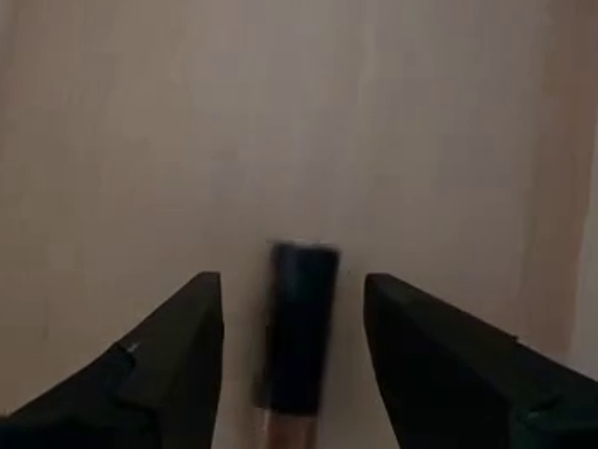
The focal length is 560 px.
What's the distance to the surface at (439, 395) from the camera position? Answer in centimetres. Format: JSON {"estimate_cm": 7.9}
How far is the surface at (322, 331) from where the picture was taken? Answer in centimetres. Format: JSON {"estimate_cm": 10.8}
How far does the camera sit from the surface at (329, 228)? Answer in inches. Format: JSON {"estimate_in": 4.8}
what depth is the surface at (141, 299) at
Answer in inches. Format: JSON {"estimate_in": 4.5}
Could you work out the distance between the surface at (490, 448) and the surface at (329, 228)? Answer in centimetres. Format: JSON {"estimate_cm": 6.2}
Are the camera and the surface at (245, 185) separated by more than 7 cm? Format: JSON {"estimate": true}
